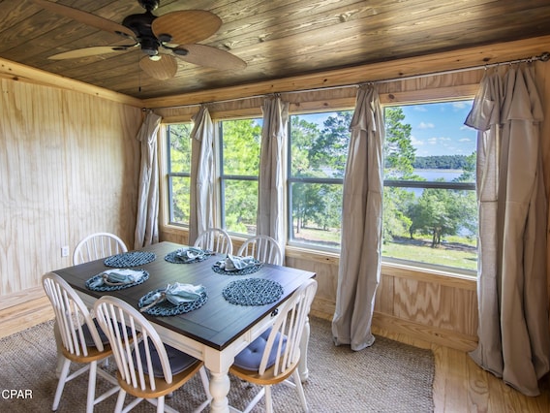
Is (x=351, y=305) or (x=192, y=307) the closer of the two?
(x=192, y=307)

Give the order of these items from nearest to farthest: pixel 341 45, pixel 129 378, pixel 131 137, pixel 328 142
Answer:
pixel 129 378 < pixel 341 45 < pixel 328 142 < pixel 131 137

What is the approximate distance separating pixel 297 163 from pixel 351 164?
2.32ft

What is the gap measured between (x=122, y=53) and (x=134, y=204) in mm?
2200

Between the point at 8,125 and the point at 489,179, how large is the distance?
13.7ft

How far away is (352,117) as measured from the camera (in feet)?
8.43

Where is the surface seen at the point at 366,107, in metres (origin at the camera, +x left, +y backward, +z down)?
(-0.75, -2.52, -0.81)

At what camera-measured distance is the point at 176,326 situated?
1.41 m

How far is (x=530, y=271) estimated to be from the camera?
204 cm

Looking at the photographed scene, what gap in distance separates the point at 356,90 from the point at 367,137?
0.47 meters

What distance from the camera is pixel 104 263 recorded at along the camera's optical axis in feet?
7.32

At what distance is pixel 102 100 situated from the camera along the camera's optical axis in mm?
3715

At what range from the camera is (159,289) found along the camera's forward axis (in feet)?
5.87

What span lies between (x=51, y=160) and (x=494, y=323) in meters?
4.32

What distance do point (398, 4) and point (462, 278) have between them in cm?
198

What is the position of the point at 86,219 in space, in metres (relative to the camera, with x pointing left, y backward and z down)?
(2.26, -3.67, 0.16)

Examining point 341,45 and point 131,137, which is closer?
point 341,45

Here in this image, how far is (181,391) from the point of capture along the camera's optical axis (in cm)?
198

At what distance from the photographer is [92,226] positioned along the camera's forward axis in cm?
373

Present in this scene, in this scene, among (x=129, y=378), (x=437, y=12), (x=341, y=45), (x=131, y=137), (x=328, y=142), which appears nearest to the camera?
(x=129, y=378)

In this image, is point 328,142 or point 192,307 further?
point 328,142

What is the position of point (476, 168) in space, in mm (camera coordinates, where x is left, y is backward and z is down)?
(-1466, -2234, -277)

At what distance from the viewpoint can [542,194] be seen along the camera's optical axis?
81.1 inches
